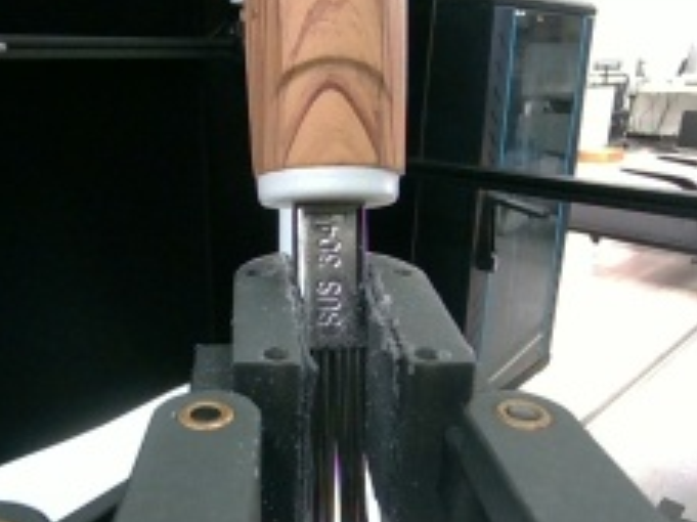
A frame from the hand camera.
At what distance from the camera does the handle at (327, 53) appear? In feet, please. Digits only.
0.3

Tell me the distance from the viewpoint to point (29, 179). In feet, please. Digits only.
3.8

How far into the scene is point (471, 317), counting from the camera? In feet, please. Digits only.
5.7

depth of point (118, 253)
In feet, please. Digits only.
4.3

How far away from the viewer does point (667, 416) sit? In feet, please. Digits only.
7.1

